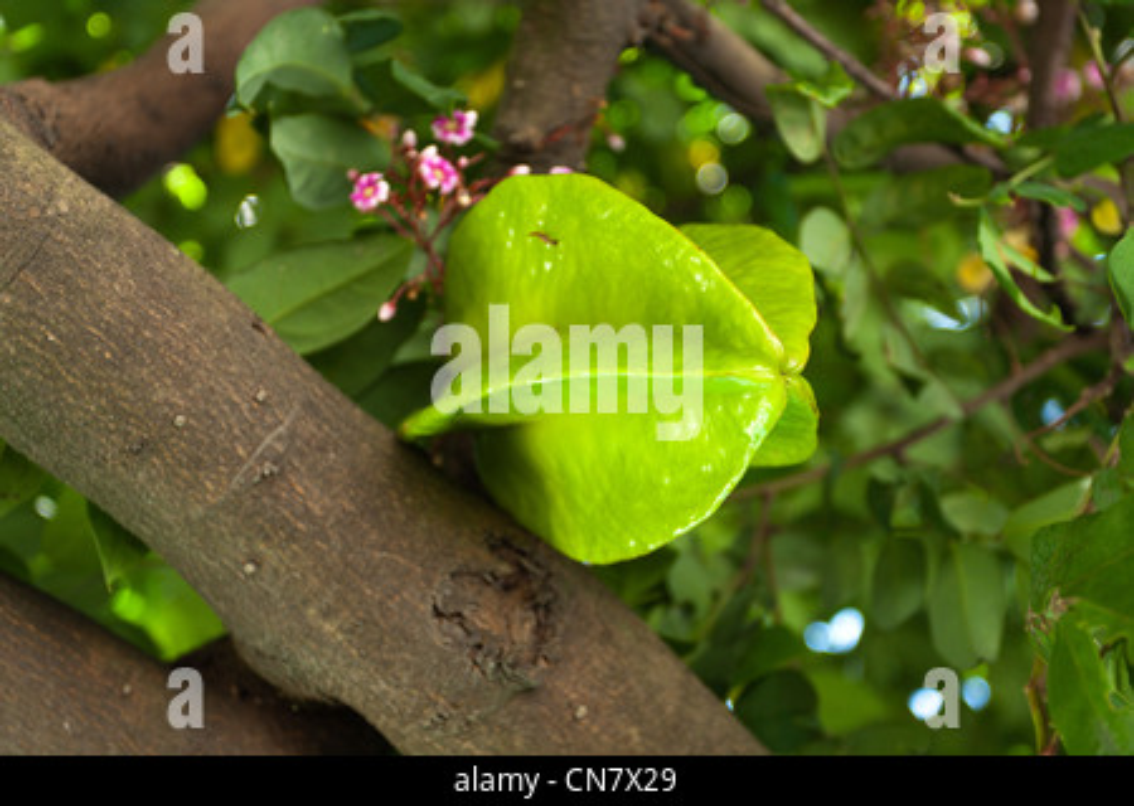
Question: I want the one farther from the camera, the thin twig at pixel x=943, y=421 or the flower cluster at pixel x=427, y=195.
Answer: thin twig

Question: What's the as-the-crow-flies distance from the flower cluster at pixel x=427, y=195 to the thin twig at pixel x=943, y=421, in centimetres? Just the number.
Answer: 15.7

